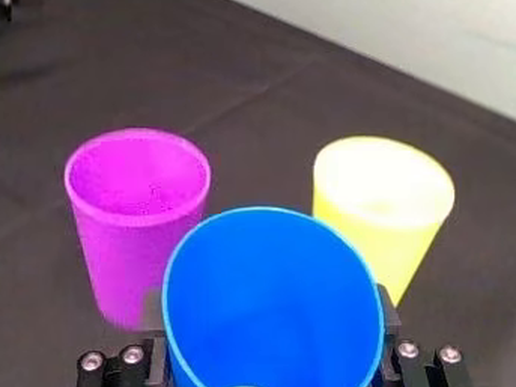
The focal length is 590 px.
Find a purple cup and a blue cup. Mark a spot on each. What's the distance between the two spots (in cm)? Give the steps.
Purple cup: at (136, 223), depth: about 23.6 cm
Blue cup: at (267, 316), depth: about 18.6 cm
Offset in the image plane: about 5.3 cm
Depth offset = 23.6 - 18.6 = 5.0 cm
Total distance = sqrt(offset in the image plane^2 + depth offset^2) = sqrt(5.3^2 + 5.0^2) = 7.3 cm
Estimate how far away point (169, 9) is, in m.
0.613
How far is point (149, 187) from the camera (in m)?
0.296
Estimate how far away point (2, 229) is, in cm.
33.7
